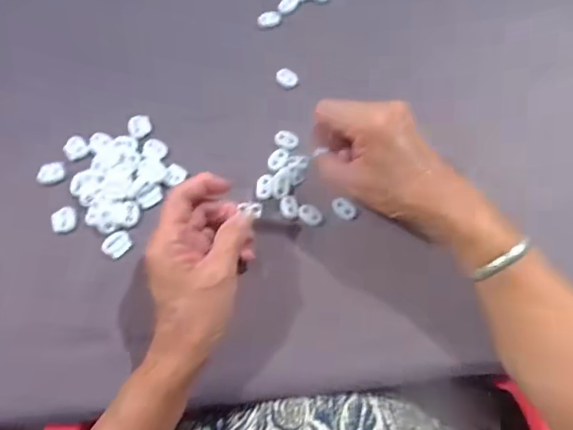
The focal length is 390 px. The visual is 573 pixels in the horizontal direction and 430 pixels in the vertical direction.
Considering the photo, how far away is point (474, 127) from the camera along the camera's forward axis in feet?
2.127

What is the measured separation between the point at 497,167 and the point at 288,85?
0.432 meters

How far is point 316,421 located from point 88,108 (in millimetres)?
994

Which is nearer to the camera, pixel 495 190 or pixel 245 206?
pixel 245 206

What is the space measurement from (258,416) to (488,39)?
64.8 cm

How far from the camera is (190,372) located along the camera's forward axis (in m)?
0.272

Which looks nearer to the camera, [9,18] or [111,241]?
[111,241]

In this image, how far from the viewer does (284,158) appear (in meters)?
0.366

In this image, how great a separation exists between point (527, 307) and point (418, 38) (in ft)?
1.767

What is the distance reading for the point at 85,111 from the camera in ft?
3.313

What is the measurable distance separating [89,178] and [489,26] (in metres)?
0.628

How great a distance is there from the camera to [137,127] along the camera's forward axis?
379mm

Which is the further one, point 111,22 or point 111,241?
point 111,22

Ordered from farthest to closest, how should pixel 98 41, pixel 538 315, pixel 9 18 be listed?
pixel 98 41 > pixel 9 18 > pixel 538 315

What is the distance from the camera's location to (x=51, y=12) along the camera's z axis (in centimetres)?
93.1

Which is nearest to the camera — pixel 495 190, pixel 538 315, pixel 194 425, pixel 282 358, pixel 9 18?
pixel 538 315

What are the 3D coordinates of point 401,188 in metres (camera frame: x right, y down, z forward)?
(0.080, -0.018, 0.266)

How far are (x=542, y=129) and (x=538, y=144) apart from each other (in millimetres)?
24

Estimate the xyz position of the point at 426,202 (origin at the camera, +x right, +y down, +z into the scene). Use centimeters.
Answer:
(9.7, -0.9, 26.3)

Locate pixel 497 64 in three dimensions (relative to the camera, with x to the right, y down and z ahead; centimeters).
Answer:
(34.7, -24.7, 62.0)

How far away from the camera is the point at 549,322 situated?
24.7 centimetres

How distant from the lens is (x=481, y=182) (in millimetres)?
643

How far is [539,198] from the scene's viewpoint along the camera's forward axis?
59.8 centimetres
